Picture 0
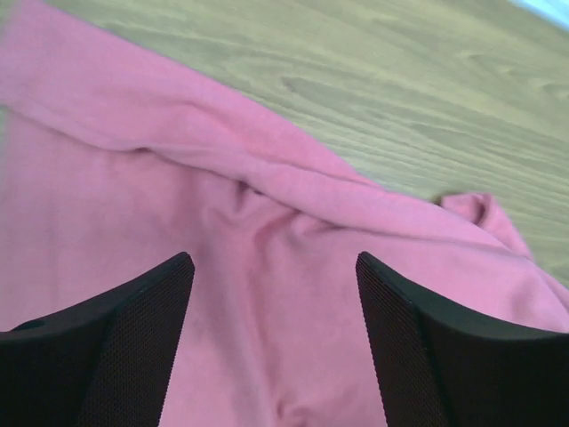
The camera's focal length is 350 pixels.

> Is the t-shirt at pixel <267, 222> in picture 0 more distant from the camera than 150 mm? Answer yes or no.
yes
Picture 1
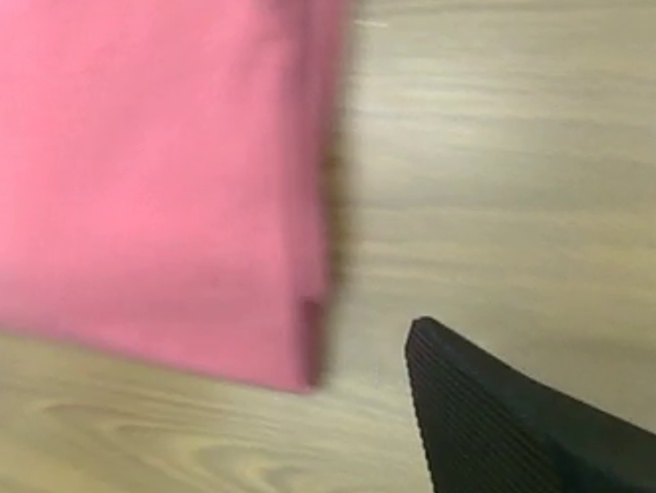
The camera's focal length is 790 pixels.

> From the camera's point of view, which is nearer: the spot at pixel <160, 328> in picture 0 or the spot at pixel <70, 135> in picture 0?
the spot at pixel <160, 328> in picture 0
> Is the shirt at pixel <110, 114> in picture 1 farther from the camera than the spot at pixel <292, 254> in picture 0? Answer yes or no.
yes
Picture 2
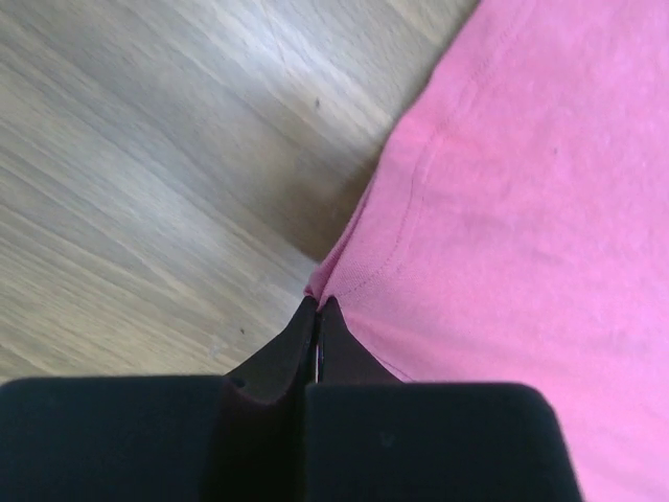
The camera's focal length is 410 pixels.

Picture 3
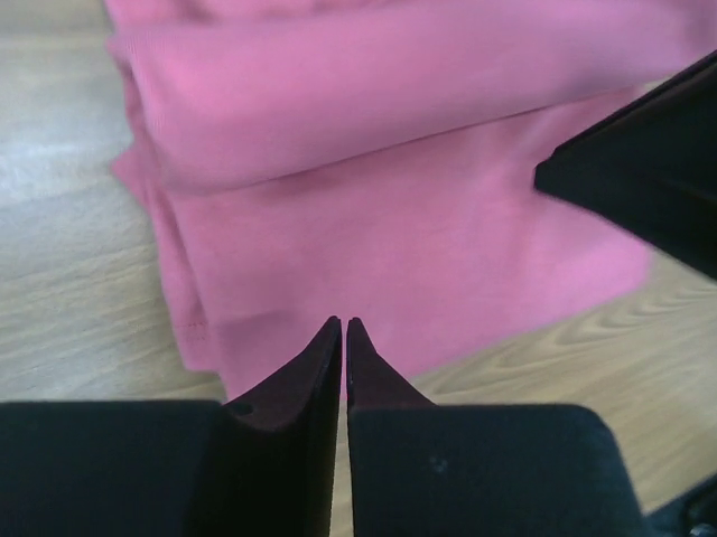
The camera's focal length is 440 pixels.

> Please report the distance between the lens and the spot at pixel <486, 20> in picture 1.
279 mm
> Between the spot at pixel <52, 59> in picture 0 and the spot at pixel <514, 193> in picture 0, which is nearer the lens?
the spot at pixel <52, 59> in picture 0
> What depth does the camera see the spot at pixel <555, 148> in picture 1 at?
275 mm
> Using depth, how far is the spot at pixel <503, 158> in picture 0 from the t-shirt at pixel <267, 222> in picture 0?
233 mm
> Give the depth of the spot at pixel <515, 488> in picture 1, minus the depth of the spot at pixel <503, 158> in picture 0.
-219 mm
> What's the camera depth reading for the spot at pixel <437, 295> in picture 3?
224 mm
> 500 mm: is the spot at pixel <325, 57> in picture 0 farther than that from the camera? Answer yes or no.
no
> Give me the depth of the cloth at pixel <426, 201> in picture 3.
209 mm
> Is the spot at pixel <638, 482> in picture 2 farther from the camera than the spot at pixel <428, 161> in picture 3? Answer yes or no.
yes
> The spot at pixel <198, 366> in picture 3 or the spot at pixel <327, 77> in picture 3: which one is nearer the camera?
the spot at pixel <327, 77> in picture 3
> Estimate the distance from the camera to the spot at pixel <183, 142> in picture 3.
137 mm
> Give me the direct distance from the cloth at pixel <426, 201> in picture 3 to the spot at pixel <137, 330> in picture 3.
141 mm
